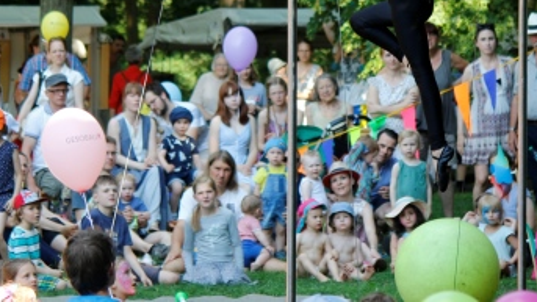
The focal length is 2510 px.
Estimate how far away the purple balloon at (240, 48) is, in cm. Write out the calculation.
Edges: (240, 25), (240, 71)
Real span ≈ 35.8 cm
Span in the image = 71 − 25 = 46 px
Depth = focal length × real span / span in the image = 2510 × 35.8 / 46 = 1953.4 cm
